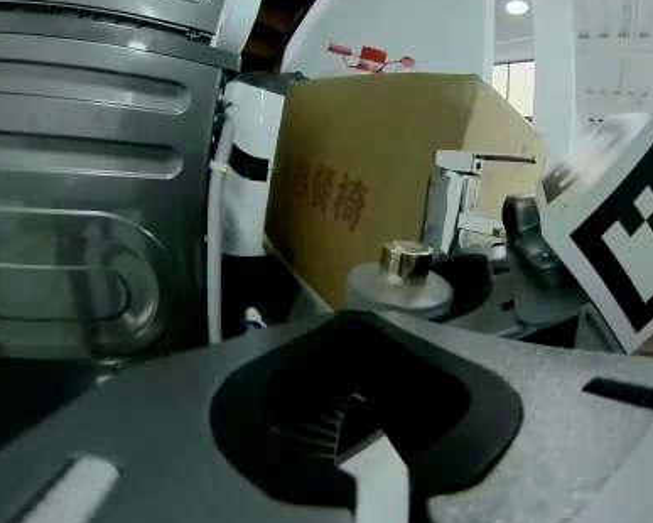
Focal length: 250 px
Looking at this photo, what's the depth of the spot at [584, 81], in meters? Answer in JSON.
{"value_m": 1.849}
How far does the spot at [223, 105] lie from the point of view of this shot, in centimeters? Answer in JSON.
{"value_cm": 38.3}
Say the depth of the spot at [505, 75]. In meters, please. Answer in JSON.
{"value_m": 3.008}
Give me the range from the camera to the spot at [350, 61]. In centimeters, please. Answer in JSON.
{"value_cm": 46.3}
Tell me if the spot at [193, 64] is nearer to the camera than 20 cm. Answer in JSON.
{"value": false}
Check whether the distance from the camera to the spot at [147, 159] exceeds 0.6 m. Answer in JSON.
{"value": false}
